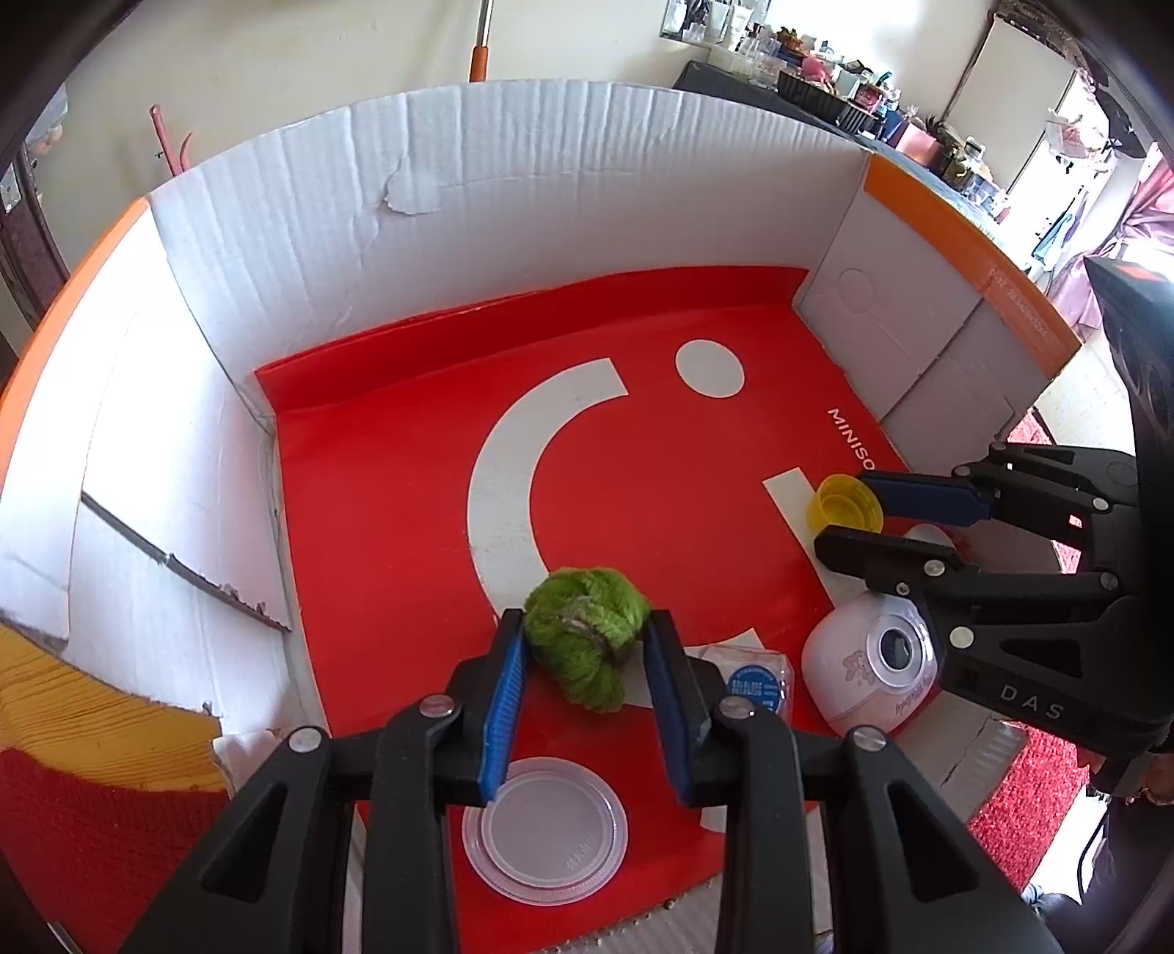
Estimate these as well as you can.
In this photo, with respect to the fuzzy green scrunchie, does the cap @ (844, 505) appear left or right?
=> Right.
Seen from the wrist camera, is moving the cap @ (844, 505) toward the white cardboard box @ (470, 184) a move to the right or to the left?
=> Left.
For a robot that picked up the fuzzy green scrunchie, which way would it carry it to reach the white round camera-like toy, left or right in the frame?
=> Right.
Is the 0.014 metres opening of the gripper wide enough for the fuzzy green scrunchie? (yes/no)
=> No.
